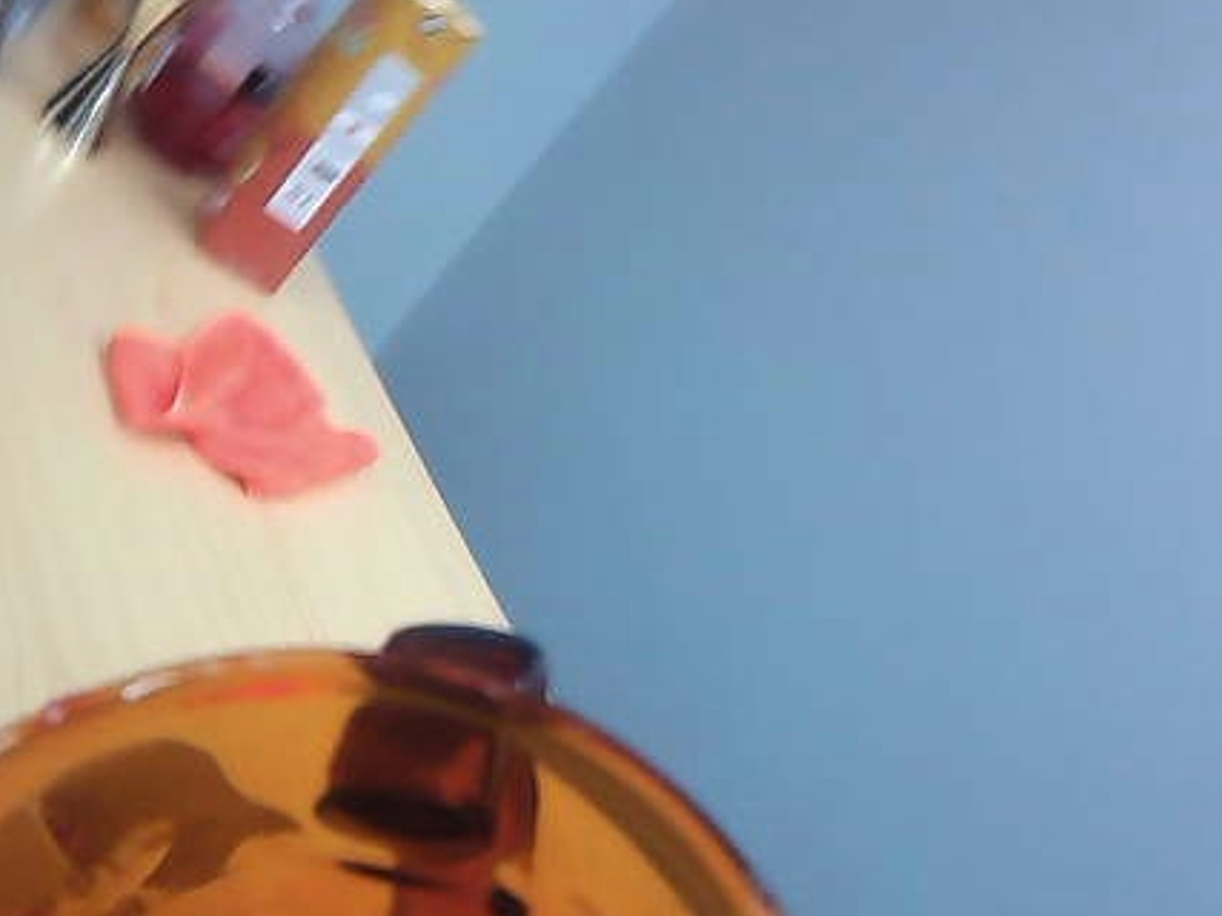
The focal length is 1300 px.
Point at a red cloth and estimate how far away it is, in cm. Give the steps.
Pixel: (227, 390)
Edge pixels: (119, 334), (360, 466)
Span in the image = sqrt((360 - 119)**2 + (466 - 334)**2) = 275 px
Real span ~ 16.5 cm
Distance from the camera = focal length * real span / span in the image = 1300 * 16.5 / 275 = 78.0 cm
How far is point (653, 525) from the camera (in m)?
2.08
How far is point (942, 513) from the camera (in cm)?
172.9
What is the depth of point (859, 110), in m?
2.00
